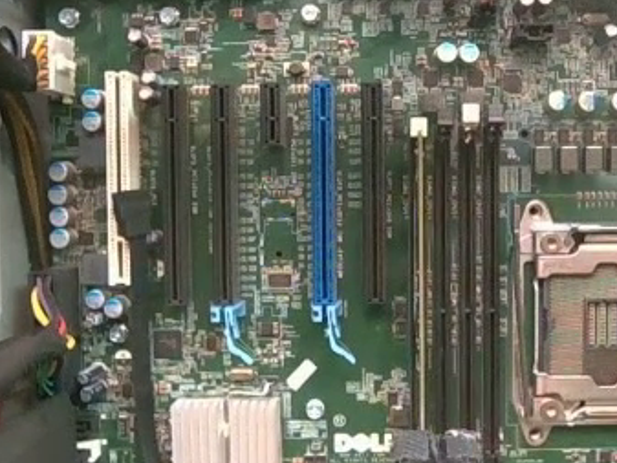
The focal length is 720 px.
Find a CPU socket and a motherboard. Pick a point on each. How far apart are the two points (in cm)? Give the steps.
CPU socket: at (601, 337), depth ≈ 30.0 cm
Motherboard: at (427, 191), depth ≈ 29.9 cm
Difference across the image ≈ 9.5 cm
Depth difference = 30.0 - 29.9 = 0.1 cm
Distance = sqrt(difference across the image^2 + depth difference^2) = sqrt(9.5^2 + 0.1^2) = 9.5 cm
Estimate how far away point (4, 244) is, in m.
0.278
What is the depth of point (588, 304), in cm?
30.0
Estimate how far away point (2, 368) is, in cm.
23.6
